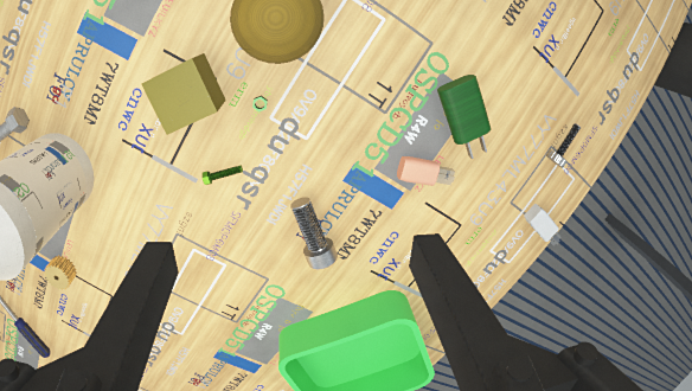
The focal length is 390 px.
[request] Could you work out the distance between the bottle @ (8, 215) and the surface at (649, 202)? Report lengths in centimetres. Write numbers in words.
[reply] two hundred two centimetres
[request] Depth comparison between the bolt @ (220, 174) and the cube @ (184, 94): which is farther?
[reply] the bolt
[request] For this image, is the nut @ (256, 107) less than 20 centimetres away from the camera? Reply YES or NO.
[reply] NO
[request] Is the plug @ (423, 172) located more distant from the camera compared to the bottle @ (8, 215)? Reply YES or NO.
[reply] YES
